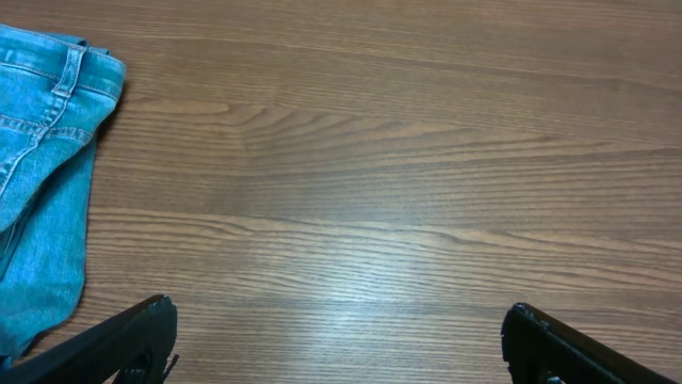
As seen in the photo, from the waistband @ (34, 51) the gripper is off to the right.
In order to be centred horizontally, the cloth @ (62, 75) would have to be shifted to the right.
